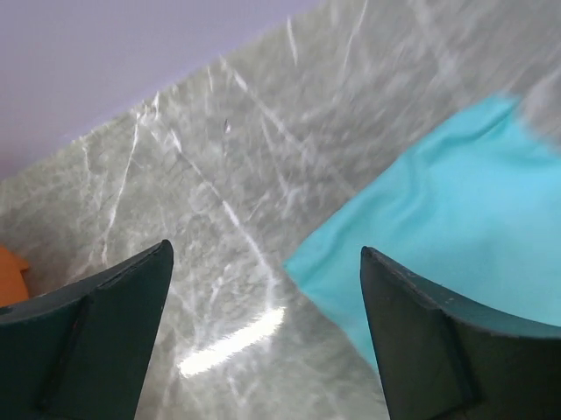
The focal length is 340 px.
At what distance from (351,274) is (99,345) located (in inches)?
9.51

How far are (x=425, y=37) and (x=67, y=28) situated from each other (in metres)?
0.354

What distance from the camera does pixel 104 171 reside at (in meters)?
0.390

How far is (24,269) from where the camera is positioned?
368 mm

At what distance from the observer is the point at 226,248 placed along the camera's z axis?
0.342 m

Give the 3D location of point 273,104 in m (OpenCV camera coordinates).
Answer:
(-0.007, -0.119, 0.377)

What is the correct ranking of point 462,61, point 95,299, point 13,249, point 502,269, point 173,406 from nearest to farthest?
1. point 95,299
2. point 502,269
3. point 173,406
4. point 462,61
5. point 13,249

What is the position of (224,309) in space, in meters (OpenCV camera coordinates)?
(-0.052, 0.093, 0.326)

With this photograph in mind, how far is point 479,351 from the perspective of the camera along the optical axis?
0.198ft

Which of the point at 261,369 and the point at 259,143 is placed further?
the point at 259,143

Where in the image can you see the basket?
[9, 271]

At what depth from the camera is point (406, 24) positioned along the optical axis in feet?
1.237

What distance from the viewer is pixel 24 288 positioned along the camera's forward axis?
0.339 metres

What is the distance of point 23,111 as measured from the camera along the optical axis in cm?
34.9

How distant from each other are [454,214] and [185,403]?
29.3cm

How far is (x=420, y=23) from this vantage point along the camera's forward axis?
14.76 inches

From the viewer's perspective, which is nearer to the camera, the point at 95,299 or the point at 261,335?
the point at 95,299

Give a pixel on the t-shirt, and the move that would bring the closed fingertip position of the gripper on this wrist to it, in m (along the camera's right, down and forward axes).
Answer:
[456, 210], offset (0.159, -0.019, 0.145)

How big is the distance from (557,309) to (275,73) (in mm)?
347
